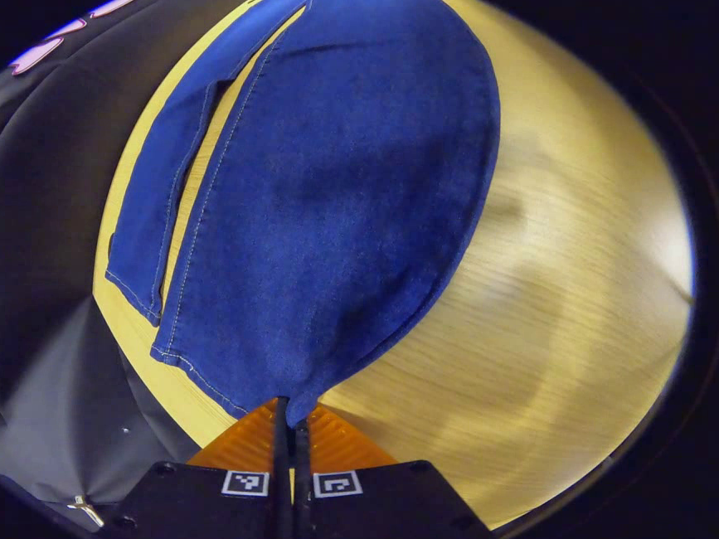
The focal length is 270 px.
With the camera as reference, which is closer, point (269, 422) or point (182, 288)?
point (269, 422)

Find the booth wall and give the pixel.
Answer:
(23,254)

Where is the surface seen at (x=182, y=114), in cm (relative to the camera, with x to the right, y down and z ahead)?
(-18.9, -21.6, 20.9)

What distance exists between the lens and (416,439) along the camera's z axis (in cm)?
10.8

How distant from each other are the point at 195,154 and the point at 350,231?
199 mm

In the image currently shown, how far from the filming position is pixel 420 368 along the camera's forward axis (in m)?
0.113

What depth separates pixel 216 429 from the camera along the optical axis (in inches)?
6.58

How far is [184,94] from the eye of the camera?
0.210m

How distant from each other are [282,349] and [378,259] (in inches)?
2.99

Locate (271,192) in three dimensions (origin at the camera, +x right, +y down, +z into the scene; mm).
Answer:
(-48, -51, 141)

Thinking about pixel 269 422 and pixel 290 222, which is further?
pixel 290 222

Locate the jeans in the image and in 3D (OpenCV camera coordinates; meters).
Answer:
(313,188), at (-0.022, -0.048, 0.130)

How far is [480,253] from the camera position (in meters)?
0.106

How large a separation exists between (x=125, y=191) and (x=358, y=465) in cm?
44.3

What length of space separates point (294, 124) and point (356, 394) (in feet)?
0.577

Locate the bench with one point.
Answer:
[562, 312]

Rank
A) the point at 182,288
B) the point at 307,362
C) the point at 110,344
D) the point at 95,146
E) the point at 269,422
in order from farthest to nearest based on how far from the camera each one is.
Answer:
the point at 110,344 → the point at 95,146 → the point at 182,288 → the point at 307,362 → the point at 269,422

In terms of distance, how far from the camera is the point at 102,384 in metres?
0.274

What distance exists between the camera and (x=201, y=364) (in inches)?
6.47

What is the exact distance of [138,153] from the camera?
280 millimetres
